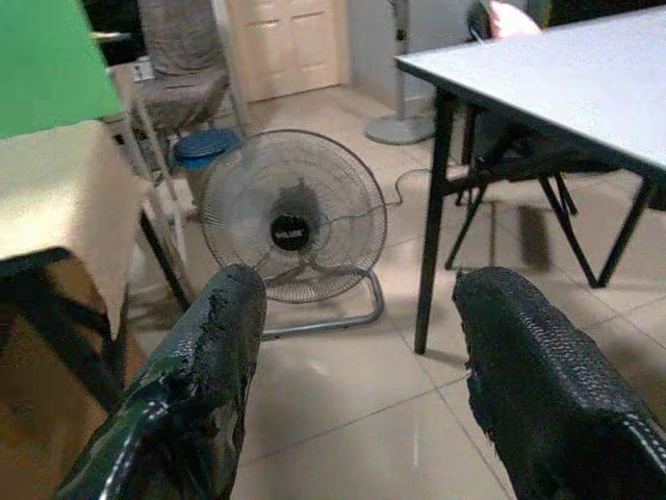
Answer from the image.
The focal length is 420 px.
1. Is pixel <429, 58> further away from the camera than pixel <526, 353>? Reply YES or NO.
YES.
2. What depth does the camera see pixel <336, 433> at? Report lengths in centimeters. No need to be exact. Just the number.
88
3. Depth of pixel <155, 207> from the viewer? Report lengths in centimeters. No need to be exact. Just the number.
100
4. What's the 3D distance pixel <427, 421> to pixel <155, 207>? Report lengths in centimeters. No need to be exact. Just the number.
78
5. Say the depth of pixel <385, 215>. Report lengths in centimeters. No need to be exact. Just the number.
96
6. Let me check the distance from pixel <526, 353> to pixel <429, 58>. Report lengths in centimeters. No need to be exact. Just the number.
69
